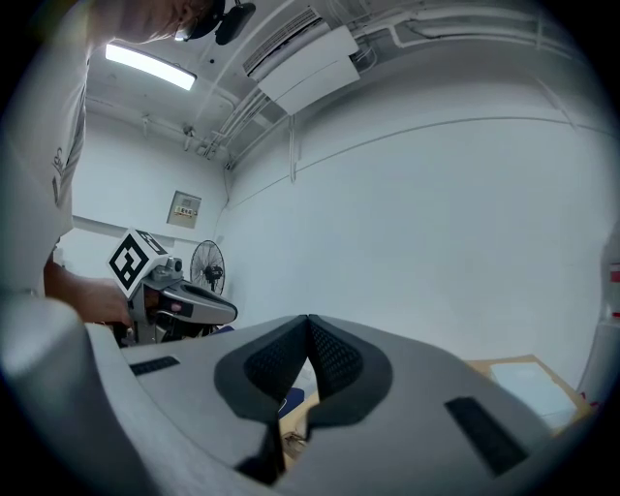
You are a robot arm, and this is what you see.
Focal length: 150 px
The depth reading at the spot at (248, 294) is 59 inches.
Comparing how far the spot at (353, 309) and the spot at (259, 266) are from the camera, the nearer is the spot at (353, 309).
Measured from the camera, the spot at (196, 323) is 6 inches away.
